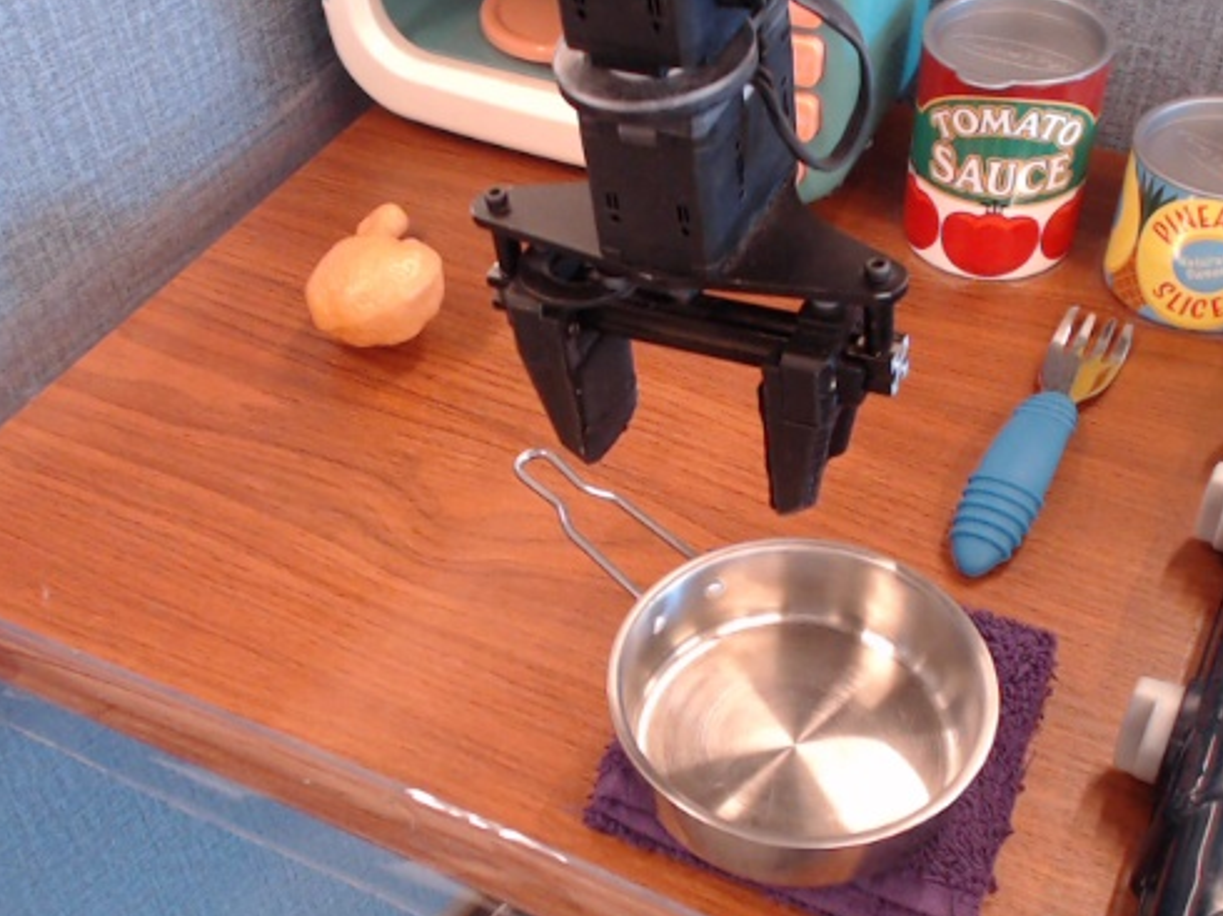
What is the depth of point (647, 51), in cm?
27.9
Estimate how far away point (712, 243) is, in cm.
30.7
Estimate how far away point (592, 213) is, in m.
0.333
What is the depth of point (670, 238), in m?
0.310
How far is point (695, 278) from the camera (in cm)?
31.4
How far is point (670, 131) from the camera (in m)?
0.290
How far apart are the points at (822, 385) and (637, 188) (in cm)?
5.6
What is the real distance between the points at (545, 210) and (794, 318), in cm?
6.0
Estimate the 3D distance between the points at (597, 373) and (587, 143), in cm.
7.3
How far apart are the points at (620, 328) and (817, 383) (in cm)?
5.4
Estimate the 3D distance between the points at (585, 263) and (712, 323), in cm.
3.9
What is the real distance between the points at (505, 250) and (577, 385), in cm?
3.5
